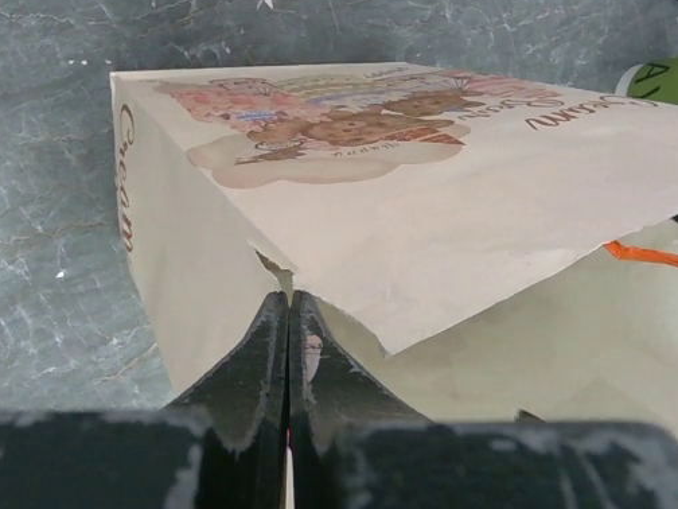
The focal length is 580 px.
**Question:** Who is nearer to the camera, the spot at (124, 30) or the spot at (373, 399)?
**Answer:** The spot at (373, 399).

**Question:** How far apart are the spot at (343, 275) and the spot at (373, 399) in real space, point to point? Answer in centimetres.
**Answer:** 5.9 cm.

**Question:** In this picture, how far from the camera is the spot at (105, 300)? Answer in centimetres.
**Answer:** 37.6 cm.

